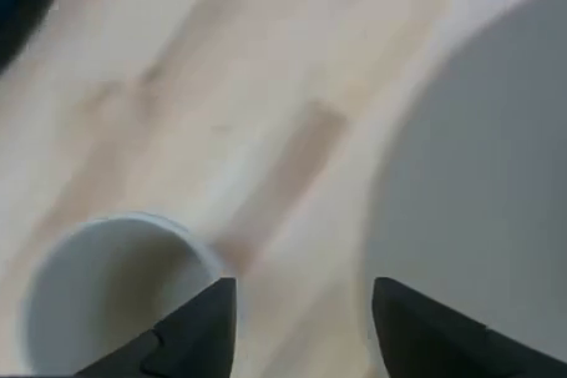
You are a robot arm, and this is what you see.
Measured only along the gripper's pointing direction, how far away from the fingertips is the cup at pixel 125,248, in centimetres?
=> 7.5 centimetres
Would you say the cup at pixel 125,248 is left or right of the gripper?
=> left
